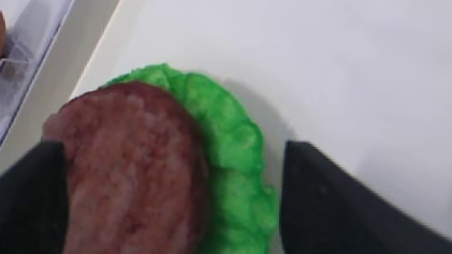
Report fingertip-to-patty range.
9.1 cm
